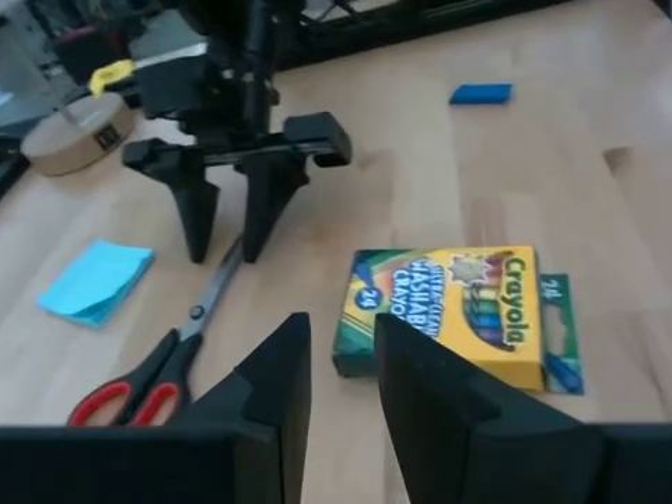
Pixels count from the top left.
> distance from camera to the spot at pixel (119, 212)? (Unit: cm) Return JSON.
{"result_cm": 43.4}
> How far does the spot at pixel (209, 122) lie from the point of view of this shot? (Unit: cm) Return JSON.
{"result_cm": 31.7}
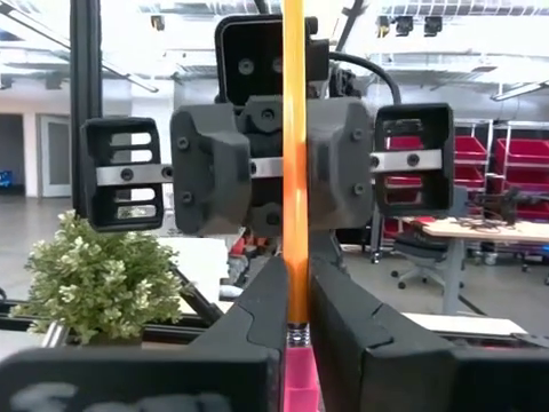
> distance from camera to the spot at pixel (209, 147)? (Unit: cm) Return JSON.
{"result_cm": 15.6}
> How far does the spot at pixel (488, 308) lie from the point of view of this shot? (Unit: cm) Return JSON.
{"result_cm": 305.7}
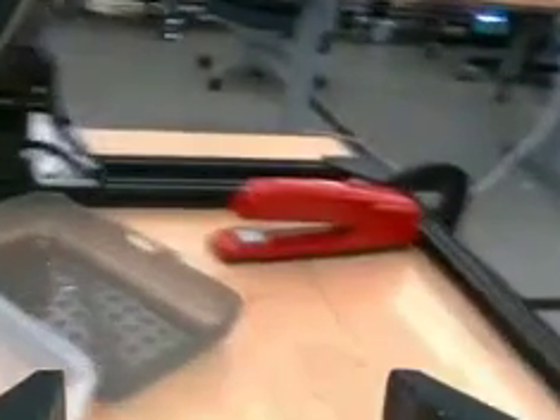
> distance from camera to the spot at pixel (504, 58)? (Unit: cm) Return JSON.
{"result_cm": 453.1}
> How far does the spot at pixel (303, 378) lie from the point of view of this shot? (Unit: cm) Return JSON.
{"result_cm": 50.6}
